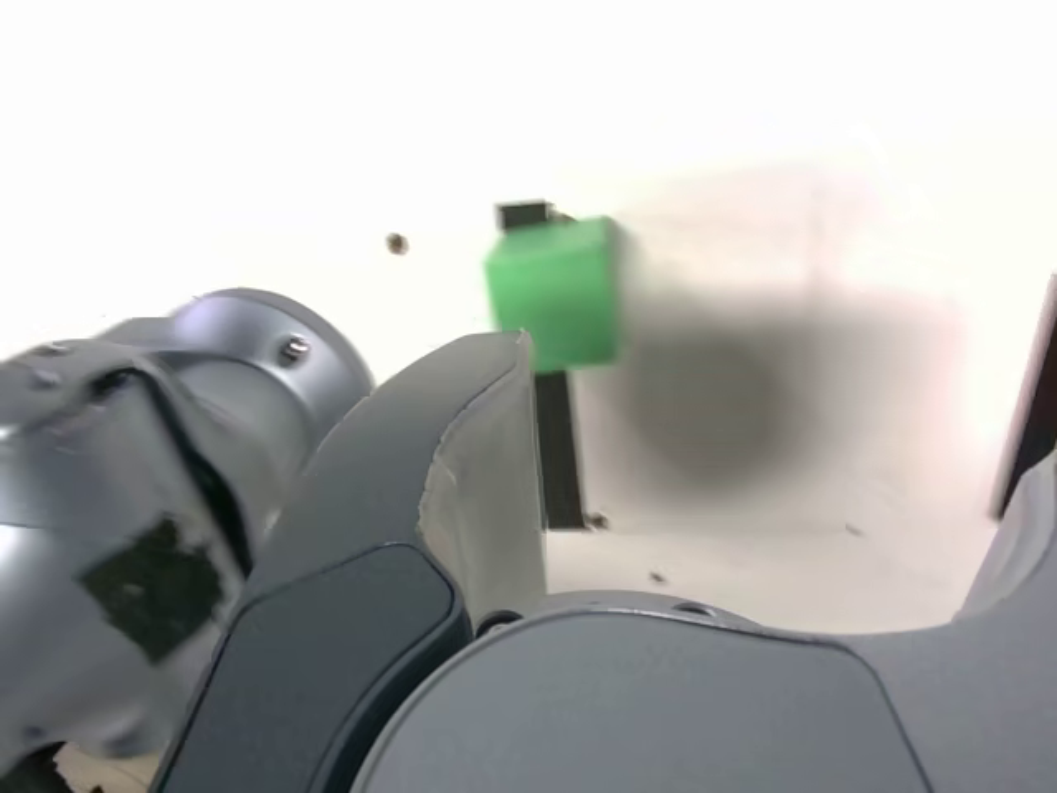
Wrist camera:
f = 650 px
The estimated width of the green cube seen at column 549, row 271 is 40 millimeters.
